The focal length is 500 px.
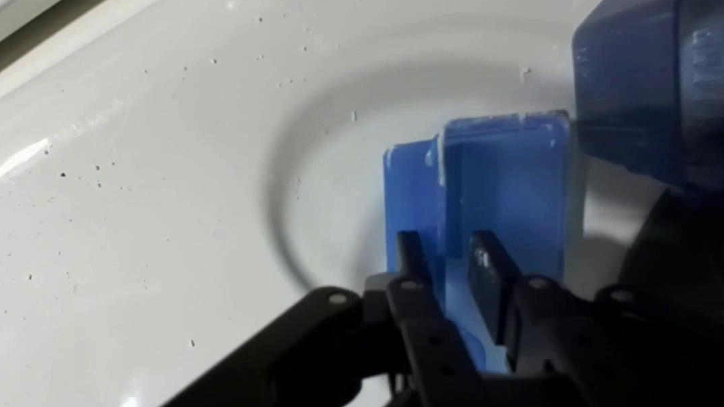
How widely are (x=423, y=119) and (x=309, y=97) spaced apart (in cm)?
4.8

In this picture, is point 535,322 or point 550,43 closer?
point 535,322

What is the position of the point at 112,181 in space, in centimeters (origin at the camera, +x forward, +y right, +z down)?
(19.6, -9.9, -0.9)

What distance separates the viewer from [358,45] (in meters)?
0.200

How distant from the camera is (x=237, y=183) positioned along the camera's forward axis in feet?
0.665

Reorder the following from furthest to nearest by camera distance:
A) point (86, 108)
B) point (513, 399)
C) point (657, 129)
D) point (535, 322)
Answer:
point (86, 108) > point (657, 129) > point (535, 322) > point (513, 399)

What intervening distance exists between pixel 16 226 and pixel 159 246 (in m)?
0.054

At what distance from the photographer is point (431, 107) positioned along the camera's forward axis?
0.208 meters

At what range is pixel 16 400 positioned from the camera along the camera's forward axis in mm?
206

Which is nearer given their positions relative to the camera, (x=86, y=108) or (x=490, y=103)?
(x=86, y=108)

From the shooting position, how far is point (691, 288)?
0.228 metres

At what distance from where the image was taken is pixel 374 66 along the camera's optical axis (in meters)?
0.202

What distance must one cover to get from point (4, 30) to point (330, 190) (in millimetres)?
145

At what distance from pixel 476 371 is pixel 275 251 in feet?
0.440

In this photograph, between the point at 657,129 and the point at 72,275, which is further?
the point at 72,275

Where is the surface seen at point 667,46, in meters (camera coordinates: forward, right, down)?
(0.160, 0.098, -0.050)

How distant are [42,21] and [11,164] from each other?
62 millimetres

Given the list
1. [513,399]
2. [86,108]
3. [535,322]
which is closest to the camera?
[513,399]

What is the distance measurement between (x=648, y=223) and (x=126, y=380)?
0.799ft

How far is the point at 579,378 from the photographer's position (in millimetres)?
87

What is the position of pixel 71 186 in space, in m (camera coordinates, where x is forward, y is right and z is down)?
(0.194, -0.114, -0.007)

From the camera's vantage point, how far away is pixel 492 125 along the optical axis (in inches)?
6.38

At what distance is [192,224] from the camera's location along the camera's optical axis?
0.203 meters
